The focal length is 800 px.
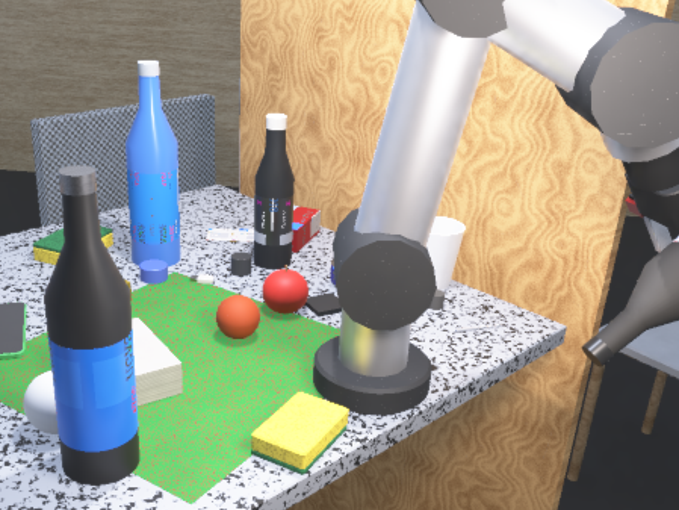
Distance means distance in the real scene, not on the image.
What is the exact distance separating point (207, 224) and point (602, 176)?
0.652m

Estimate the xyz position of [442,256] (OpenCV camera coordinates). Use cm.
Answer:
(14.8, 0.3, 117.5)

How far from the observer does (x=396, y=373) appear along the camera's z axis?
2.979ft

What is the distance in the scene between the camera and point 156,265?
3.840ft

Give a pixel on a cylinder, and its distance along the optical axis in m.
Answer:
(153, 271), 1.155 m

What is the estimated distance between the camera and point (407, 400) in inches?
35.07

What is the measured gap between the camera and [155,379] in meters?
0.874

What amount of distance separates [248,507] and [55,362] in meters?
0.223

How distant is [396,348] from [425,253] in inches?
4.78

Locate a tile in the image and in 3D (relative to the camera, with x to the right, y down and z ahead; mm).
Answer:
(324, 304), at (-21, 70, 1119)

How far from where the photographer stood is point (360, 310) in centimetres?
84.7

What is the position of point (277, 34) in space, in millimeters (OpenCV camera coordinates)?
(-113, -399, 1474)

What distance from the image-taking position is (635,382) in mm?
2745

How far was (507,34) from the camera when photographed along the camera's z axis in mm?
745

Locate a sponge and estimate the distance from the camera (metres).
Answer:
(300, 433), 0.804 metres

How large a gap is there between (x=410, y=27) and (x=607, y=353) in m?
0.403

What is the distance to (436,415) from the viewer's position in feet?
3.074

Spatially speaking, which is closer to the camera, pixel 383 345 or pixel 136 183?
pixel 383 345
